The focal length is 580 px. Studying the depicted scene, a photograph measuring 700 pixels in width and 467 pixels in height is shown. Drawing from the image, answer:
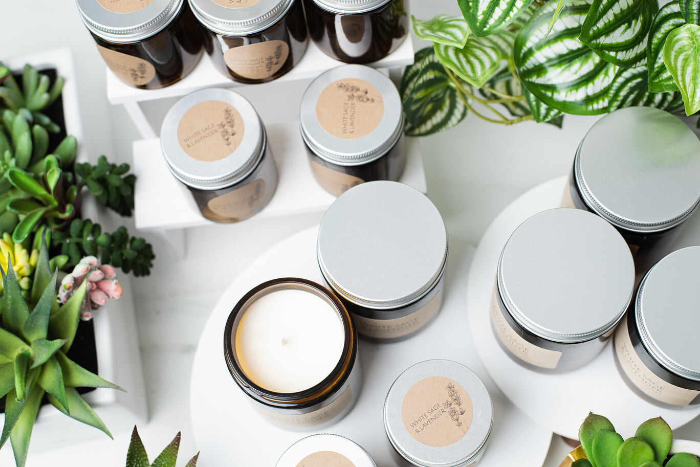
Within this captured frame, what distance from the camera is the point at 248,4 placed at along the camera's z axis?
44cm

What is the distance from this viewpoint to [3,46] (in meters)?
0.75

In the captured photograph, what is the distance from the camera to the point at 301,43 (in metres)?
0.49

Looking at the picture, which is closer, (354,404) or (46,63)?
(354,404)

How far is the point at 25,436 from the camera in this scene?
1.58ft

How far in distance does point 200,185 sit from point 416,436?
0.27 metres

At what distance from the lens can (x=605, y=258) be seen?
426 millimetres

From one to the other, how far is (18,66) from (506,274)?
0.54m

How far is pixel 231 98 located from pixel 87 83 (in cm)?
26

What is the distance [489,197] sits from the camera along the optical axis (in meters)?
0.68

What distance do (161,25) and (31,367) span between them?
11.4 inches

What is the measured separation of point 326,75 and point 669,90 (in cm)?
26

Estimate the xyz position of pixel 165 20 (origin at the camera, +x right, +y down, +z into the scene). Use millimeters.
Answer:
(-143, -164, 448)

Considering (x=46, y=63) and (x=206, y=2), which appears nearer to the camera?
(x=206, y=2)

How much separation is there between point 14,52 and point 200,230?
0.34m

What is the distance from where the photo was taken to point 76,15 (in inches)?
29.9

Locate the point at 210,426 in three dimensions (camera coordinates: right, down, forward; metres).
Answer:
(-0.12, 0.17, 0.51)

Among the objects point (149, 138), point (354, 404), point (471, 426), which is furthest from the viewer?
point (149, 138)

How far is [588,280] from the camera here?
16.6 inches

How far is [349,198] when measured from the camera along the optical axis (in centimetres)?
47

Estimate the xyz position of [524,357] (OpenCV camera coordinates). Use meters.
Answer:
(0.14, 0.10, 0.46)

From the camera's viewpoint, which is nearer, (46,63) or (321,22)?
(321,22)

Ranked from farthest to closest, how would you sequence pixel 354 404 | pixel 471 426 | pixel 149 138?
pixel 149 138, pixel 354 404, pixel 471 426
